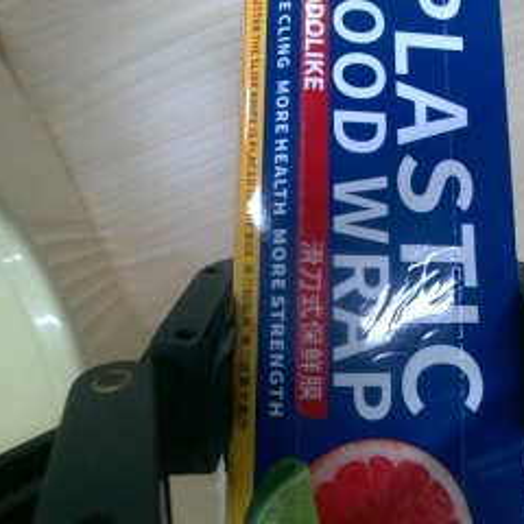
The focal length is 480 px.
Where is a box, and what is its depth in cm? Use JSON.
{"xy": [378, 433], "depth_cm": 8.4}
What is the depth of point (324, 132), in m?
0.095
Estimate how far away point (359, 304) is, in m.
0.089
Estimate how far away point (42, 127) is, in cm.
25.8
